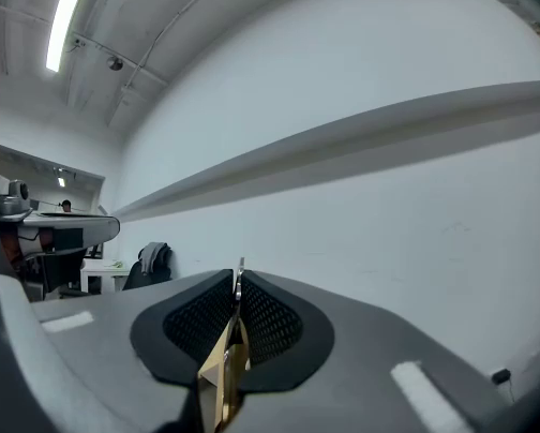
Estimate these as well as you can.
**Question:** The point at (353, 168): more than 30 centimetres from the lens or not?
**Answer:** yes

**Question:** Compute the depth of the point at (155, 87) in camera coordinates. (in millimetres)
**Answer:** 1564 millimetres

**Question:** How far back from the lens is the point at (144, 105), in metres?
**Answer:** 1.814 metres

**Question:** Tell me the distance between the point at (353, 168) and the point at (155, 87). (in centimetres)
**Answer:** 278.1 centimetres

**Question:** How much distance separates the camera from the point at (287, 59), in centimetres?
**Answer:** 64.4 centimetres

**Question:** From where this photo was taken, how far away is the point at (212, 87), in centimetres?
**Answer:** 93.1 centimetres

